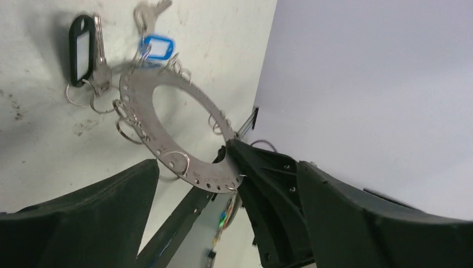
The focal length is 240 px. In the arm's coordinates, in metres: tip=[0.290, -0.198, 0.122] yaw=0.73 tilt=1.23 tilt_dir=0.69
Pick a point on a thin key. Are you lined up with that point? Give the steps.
Thin key: pixel (102, 70)
Spot straight below the gripper: (157, 142)
Offset right in the picture ≈ 0.033 m (measured parallel to the ground, though from here the point appears left of the landing spot)
Offset up in the picture ≈ 0.017 m
Picture right, in the arm's axes = (cos(yaw), sin(yaw)) = (cos(0.73), sin(0.73)) = (0.745, 0.667)
Picture up, in the arm's axes = (-sin(yaw), cos(yaw)) = (-0.667, 0.745)
Move = offset right × picture right + offset up × picture up = 0.033 × (0.745, 0.667) + 0.017 × (-0.667, 0.745) = (0.013, 0.035) m
Goal = tip + move = (0.290, -0.198) + (0.013, 0.035) = (0.303, -0.163) m
Distance to move = √(0.013² + 0.035²) = 0.037 m
Lined up (within 0.02 m)? 0.037 ≥ 0.02, so no
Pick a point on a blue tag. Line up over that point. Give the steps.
Blue tag: pixel (162, 44)
Spot straight below the gripper: (157, 142)
Offset right in the picture ≈ 0.105 m
Offset up in the picture ≈ -0.003 m
Picture right, in the arm's axes = (cos(yaw), sin(yaw)) = (cos(0.73), sin(0.73)) = (0.745, 0.667)
Picture up, in the arm's axes = (-sin(yaw), cos(yaw)) = (-0.667, 0.745)
Move = offset right × picture right + offset up × picture up = 0.105 × (0.745, 0.667) + (-0.003) × (-0.667, 0.745) = (0.080, 0.068) m
Goal = tip + move = (0.290, -0.198) + (0.080, 0.068) = (0.370, -0.130) m
Distance to move = √(0.080² + 0.068²) = 0.105 m
Already lined up (within 0.02 m)? 0.105 ≥ 0.02, so no
